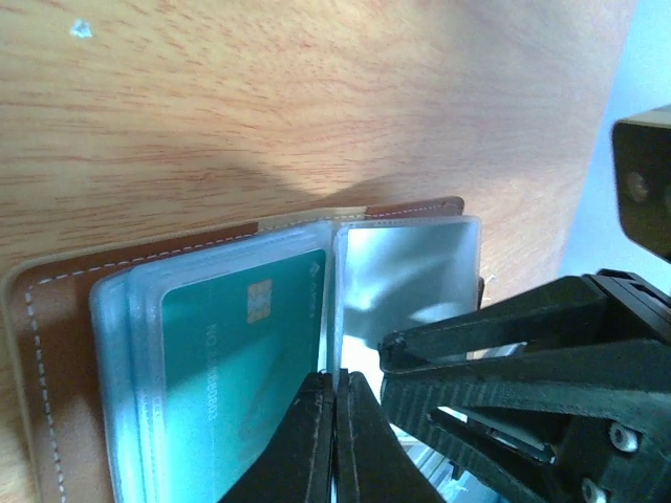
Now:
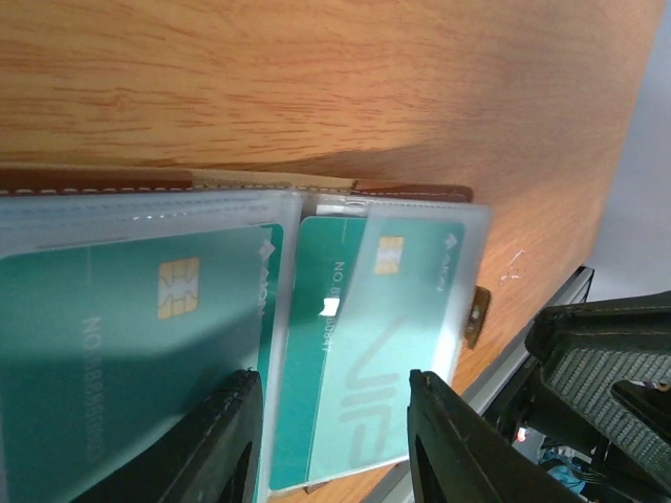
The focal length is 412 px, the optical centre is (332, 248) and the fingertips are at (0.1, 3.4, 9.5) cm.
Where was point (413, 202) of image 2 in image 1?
[414, 219]
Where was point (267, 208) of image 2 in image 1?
[313, 239]
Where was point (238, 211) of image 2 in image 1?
[295, 244]
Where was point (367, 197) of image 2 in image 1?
[377, 219]
